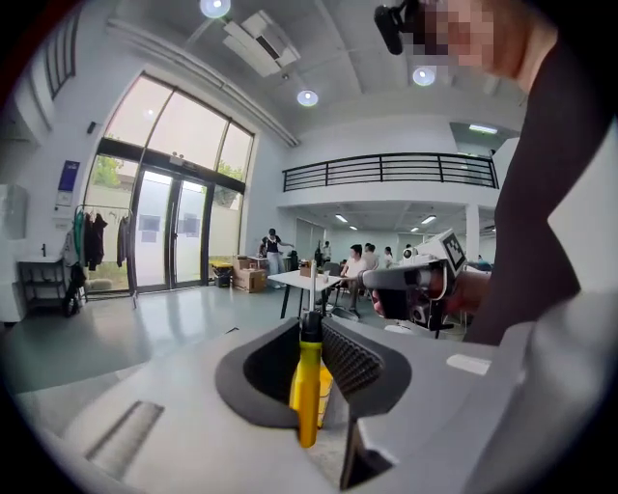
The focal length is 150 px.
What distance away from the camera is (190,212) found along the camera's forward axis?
2.555m

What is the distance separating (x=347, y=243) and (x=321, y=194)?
2929mm

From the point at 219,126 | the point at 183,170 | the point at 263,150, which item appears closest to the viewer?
the point at 183,170

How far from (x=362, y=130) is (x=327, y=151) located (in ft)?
3.995

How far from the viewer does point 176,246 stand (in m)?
2.340

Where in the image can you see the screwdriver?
[307,391]

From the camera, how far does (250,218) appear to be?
370.1cm

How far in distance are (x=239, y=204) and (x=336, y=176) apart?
279.9 centimetres

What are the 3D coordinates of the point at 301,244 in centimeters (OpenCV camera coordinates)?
(-31.2, -8.2, 616.5)

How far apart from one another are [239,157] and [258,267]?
10.208 ft

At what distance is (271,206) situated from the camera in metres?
4.347

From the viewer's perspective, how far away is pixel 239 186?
3.557 metres

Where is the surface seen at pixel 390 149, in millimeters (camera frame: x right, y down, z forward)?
(2147, -2576, 3113)

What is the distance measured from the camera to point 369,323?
2029 millimetres

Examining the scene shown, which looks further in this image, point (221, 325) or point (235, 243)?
point (235, 243)

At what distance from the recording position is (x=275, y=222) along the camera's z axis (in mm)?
4542

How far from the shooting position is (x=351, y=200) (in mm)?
3476

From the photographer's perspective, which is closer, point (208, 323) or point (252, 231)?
point (208, 323)
